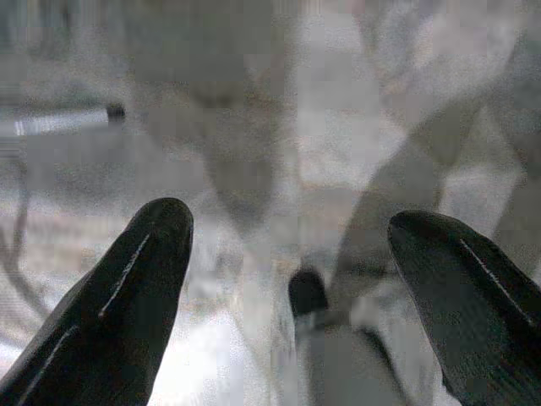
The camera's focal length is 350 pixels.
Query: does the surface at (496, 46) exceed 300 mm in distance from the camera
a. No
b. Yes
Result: b
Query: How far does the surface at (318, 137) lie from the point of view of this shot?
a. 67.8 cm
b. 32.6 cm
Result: a
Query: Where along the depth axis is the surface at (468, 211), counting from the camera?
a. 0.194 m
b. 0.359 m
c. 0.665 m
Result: c
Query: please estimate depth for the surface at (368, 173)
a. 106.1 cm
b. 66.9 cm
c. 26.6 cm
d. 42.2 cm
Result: b
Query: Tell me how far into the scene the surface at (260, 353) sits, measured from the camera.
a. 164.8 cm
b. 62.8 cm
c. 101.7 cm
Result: b
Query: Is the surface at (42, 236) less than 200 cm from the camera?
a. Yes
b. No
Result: a
